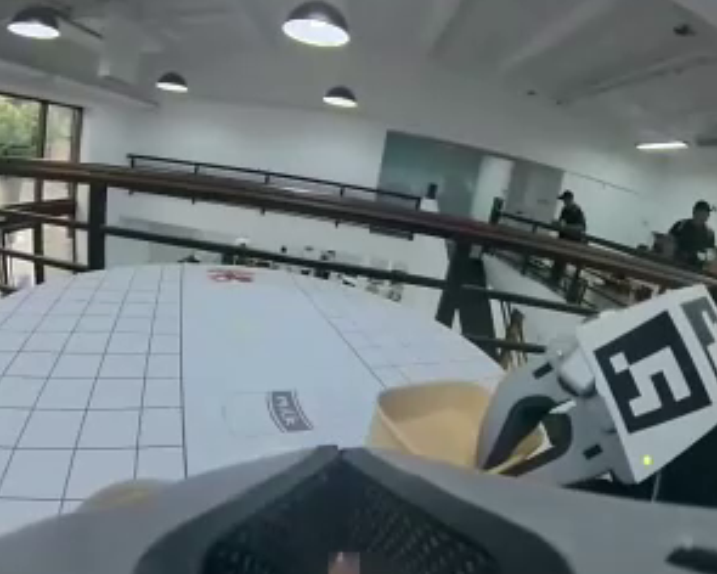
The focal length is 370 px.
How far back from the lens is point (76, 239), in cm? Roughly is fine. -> 560cm
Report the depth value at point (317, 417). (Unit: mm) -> 468mm
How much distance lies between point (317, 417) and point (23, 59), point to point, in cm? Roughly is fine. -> 545cm
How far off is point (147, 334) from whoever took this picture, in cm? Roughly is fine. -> 57cm
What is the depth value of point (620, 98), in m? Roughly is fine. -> 4.91m
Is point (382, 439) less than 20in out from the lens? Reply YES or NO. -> YES
